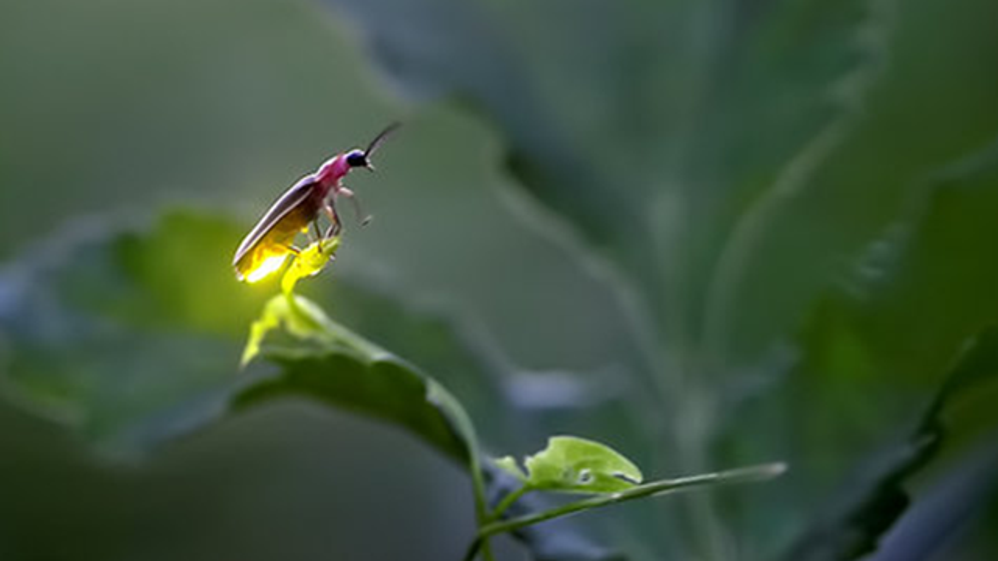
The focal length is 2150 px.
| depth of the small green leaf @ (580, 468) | 123 millimeters |
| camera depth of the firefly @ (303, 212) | 136 millimeters |
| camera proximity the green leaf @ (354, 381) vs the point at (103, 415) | the green leaf @ (354, 381) |
